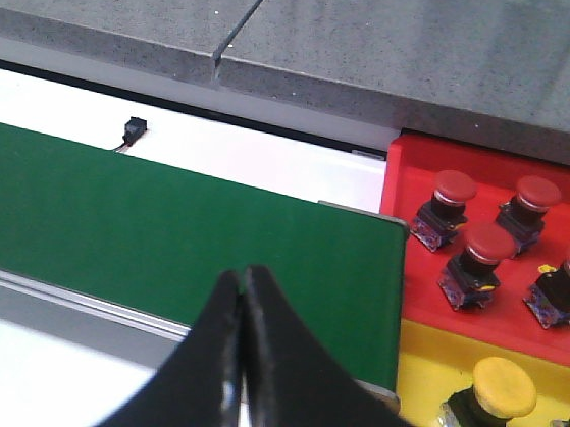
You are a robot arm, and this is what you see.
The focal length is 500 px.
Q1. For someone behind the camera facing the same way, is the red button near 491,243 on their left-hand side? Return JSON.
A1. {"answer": "no"}

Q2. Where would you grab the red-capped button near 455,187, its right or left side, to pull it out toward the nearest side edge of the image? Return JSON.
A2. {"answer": "right"}

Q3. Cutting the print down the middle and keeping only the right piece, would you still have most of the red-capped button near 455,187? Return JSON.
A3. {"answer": "yes"}

